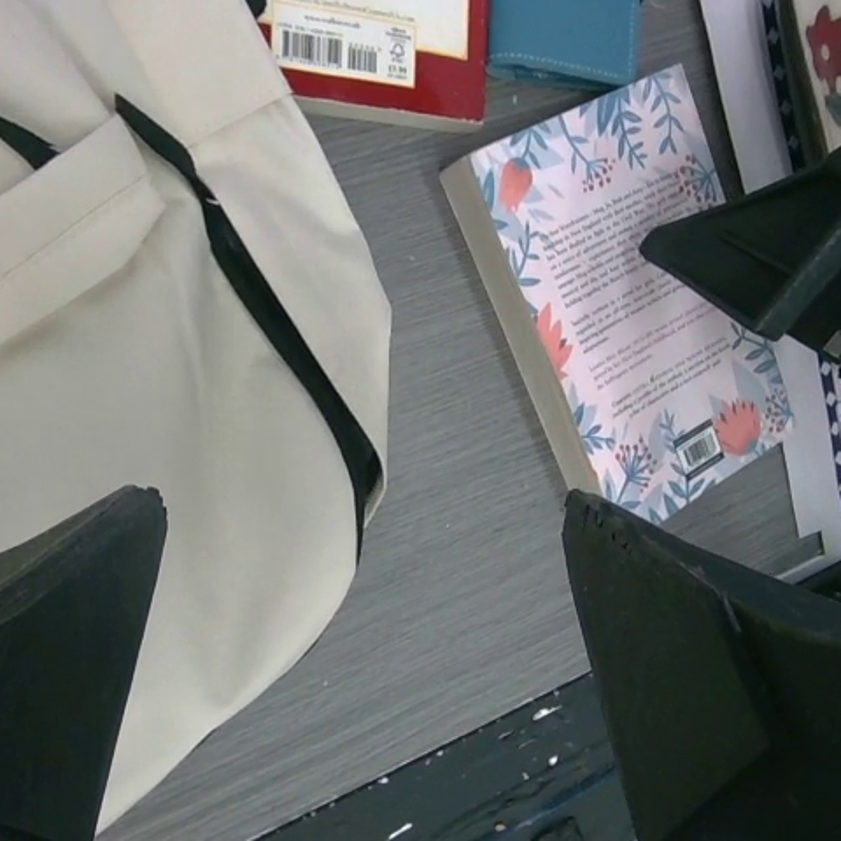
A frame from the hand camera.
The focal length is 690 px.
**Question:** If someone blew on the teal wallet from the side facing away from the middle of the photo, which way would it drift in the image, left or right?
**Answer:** Left

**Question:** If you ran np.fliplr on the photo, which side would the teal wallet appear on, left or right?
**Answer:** Left

